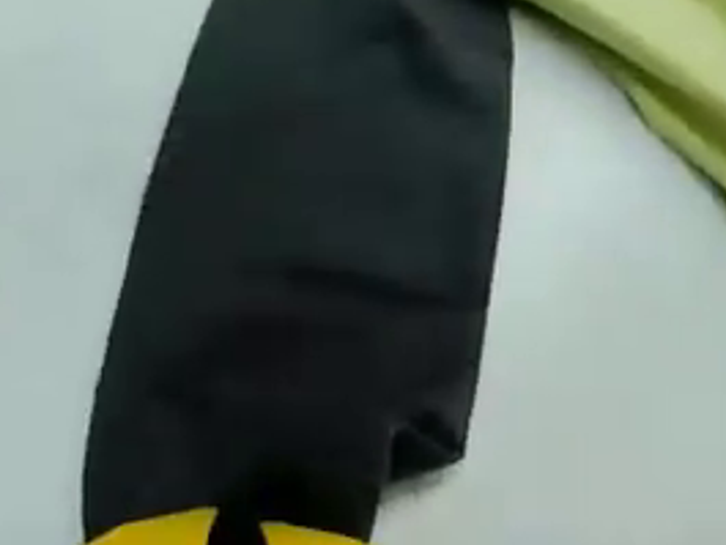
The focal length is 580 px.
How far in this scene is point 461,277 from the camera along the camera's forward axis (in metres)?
0.17

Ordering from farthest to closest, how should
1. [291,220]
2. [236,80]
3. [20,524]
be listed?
[236,80], [291,220], [20,524]

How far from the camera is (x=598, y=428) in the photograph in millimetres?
161

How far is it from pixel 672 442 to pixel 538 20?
20.3 cm

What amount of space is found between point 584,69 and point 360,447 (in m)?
0.21

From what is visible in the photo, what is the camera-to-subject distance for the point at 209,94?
0.605ft

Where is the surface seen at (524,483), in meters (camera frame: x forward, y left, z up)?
(0.148, -0.046, -0.056)

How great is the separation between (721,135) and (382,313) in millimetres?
193

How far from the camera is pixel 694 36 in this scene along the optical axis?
309 mm

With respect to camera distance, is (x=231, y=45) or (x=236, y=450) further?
(x=231, y=45)

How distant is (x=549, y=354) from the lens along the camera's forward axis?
169 mm

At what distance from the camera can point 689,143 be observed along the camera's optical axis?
232 millimetres

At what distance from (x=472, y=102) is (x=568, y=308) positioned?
8.2cm

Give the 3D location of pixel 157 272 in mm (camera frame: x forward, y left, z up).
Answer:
(150, 55, 0)

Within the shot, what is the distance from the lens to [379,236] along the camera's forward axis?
6.61 inches

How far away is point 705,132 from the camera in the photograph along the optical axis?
23.3cm

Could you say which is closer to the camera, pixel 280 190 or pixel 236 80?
pixel 280 190

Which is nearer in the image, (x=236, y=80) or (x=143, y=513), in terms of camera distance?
(x=143, y=513)

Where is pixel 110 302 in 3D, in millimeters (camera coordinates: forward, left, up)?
(144, 66, -8)

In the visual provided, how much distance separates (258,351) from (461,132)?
0.353 ft

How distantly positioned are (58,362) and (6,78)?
11.5cm

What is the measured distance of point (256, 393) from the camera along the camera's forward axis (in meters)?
0.14

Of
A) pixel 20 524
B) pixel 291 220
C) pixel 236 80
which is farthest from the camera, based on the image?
pixel 236 80
